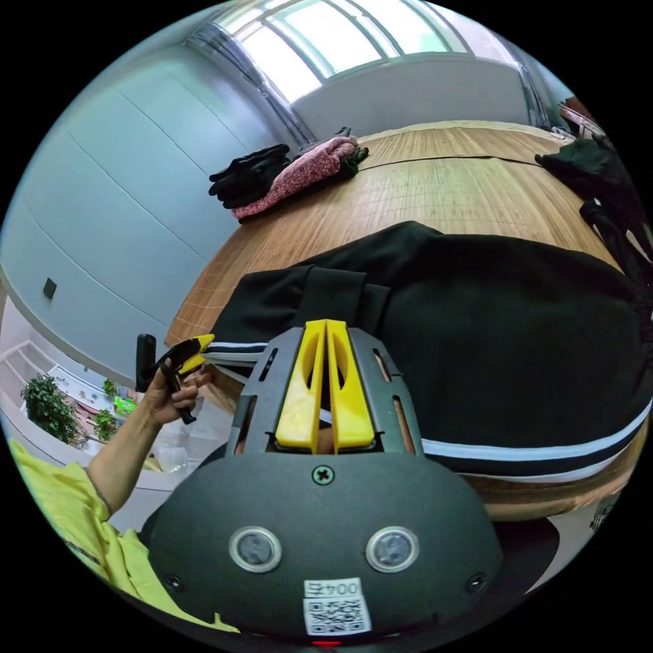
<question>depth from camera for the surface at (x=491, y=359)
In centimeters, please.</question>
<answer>around 17.3cm</answer>
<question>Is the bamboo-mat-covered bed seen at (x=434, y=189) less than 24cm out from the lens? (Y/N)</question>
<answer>N</answer>
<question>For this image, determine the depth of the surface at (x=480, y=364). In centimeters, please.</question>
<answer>around 17.8cm</answer>
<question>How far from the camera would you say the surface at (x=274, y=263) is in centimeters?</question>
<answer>around 59.2cm</answer>
